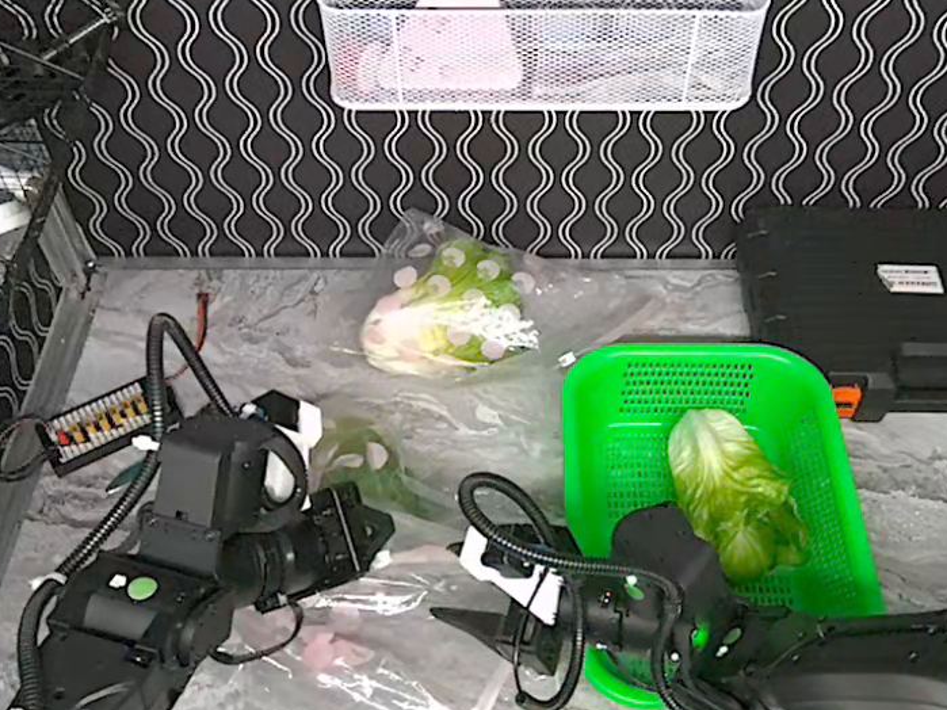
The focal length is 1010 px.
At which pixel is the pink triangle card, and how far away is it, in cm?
(458, 37), 88.1 cm
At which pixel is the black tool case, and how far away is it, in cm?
(909, 313), 110.4 cm
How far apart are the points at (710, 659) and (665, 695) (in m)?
0.040
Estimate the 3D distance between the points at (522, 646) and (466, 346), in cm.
42.3
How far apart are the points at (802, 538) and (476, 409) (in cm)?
36.5
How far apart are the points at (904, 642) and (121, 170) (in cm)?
98.4
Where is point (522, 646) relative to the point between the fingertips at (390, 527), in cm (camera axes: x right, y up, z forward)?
10.3, -7.7, -6.1
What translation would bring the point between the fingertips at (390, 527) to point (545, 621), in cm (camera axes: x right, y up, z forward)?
11.9, -5.9, -6.1
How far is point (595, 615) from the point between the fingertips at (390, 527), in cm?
17.6
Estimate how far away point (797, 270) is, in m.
1.136
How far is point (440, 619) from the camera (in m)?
0.792
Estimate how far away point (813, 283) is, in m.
1.125
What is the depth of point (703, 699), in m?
0.680
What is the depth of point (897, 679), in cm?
54.8
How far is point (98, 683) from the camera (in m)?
0.513
